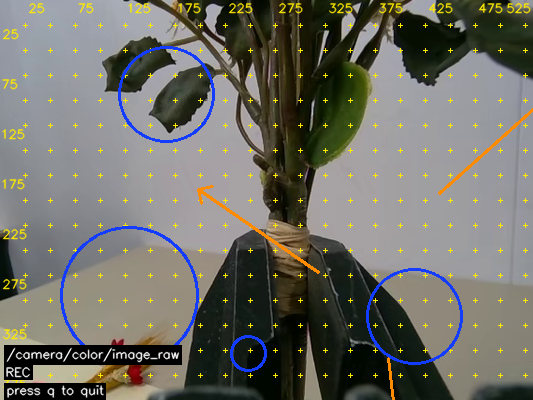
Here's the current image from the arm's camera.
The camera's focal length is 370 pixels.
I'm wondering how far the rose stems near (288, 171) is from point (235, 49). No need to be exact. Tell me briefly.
approx 4 centimetres
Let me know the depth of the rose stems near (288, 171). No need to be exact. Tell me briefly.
Close to 9 centimetres.
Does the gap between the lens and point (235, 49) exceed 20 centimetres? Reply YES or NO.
NO.
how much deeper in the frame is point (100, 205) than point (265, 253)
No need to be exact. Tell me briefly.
Close to 85 centimetres.
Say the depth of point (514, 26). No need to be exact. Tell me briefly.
The depth is 8 centimetres.
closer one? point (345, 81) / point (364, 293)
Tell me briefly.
Point (364, 293) is nearer.
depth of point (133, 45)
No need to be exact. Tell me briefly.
Roughly 12 centimetres from the viewpoint.
